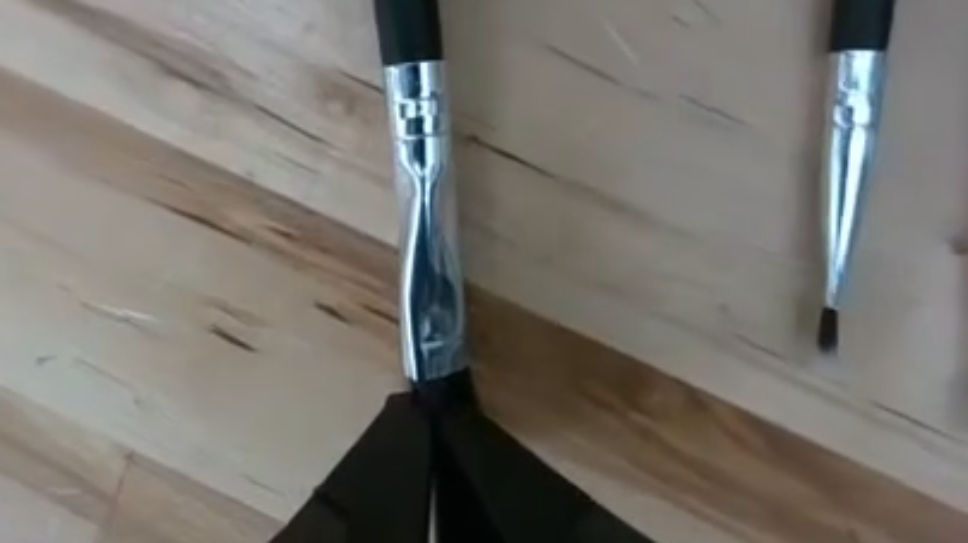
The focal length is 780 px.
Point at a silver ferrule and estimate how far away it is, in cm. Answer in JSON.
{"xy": [416, 78], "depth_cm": 9.4}
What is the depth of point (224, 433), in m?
0.107
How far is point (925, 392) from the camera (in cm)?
9.7
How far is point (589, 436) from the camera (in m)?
0.102
